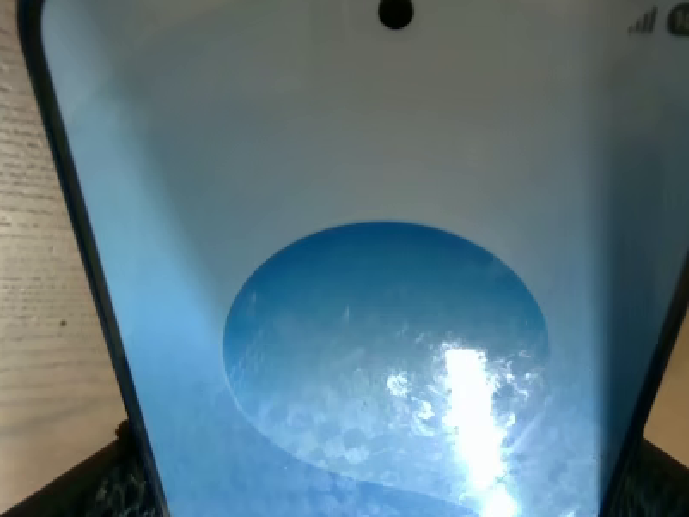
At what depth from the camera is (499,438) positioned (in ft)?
0.27

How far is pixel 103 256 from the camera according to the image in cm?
7.5

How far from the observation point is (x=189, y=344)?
0.262 ft

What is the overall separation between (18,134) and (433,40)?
0.494 feet

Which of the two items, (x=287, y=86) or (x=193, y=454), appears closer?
(x=287, y=86)

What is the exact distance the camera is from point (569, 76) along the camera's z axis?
0.06 metres

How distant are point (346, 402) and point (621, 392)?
0.04 m

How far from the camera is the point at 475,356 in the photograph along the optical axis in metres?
0.08

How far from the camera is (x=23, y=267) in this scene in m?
0.20

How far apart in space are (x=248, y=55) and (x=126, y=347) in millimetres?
44

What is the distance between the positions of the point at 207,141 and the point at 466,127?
0.100ft

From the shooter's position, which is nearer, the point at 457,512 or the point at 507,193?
the point at 507,193

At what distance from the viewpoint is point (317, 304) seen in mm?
76

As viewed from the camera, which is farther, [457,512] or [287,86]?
[457,512]

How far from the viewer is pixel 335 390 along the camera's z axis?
8.2cm

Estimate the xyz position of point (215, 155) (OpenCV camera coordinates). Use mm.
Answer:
(-15, -12, 68)

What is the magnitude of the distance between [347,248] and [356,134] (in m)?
0.01

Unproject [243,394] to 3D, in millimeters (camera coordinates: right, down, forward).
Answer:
(-15, 20, 83)

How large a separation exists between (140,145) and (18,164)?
13.0 centimetres

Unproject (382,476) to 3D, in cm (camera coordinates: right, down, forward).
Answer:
(0.6, 3.5, 8.8)

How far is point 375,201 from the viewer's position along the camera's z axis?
6.9cm
